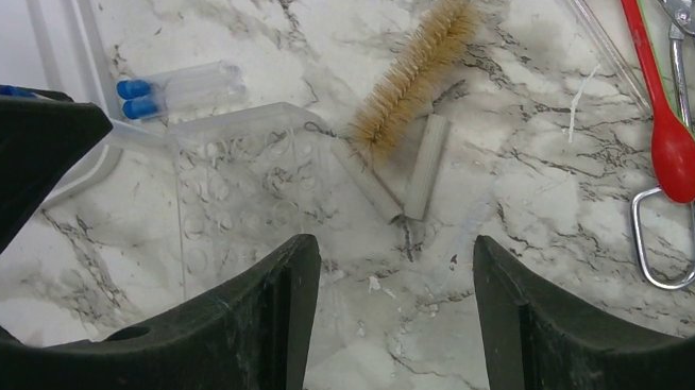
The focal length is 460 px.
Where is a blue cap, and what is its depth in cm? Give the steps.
Pixel: (134, 88)
Endpoints: (116, 89), (150, 89)
Size in pixels = 150 − 116 = 34 px
Real size ≈ 2.1 cm
Distance from the camera = focal length × real size / size in pixels = 460 × 2.1 / 34 = 28.4 cm
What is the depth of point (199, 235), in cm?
28.4
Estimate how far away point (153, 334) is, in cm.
7.3
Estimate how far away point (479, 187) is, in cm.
23.6
